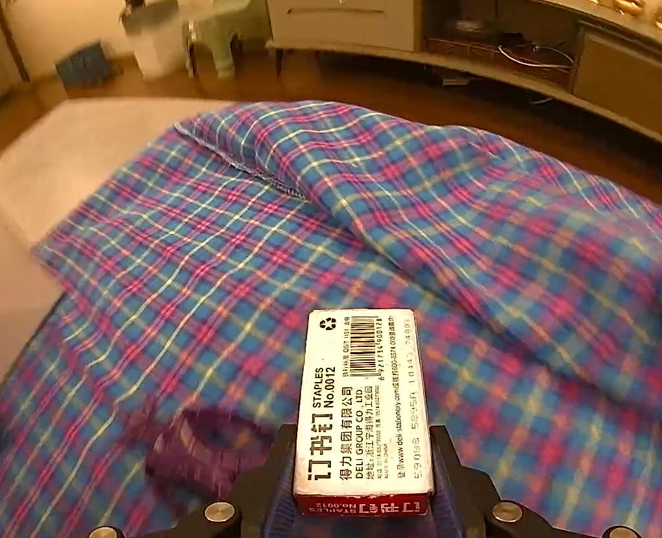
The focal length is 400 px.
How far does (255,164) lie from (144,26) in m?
2.100

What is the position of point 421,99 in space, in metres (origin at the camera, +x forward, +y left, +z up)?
(1.252, -0.292, 0.587)

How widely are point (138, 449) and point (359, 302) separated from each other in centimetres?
10.4

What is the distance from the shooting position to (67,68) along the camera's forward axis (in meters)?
2.332

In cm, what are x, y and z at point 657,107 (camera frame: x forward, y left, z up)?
(72.9, -83.2, 47.7)

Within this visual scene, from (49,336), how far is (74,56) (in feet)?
10.694

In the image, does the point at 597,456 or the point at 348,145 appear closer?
the point at 597,456

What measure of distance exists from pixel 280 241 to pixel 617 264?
14.2 cm

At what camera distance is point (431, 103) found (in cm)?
122.7

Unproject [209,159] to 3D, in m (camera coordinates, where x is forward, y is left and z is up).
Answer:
(0.244, 0.078, 0.072)

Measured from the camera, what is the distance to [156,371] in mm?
148

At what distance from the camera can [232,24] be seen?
1.521 m

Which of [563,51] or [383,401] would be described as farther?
[563,51]

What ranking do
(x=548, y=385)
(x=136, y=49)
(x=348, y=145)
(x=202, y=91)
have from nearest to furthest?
(x=548, y=385) → (x=348, y=145) → (x=202, y=91) → (x=136, y=49)

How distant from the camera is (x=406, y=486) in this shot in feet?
0.261

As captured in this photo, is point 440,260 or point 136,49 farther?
point 136,49

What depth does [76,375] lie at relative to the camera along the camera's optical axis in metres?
0.153

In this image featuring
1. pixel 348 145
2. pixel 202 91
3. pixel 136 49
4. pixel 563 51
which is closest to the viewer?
pixel 348 145

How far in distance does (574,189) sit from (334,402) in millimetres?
151

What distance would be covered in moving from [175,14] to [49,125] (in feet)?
5.810

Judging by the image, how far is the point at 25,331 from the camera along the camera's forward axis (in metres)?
0.177

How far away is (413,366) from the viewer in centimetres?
10.8

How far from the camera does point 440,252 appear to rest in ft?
0.519
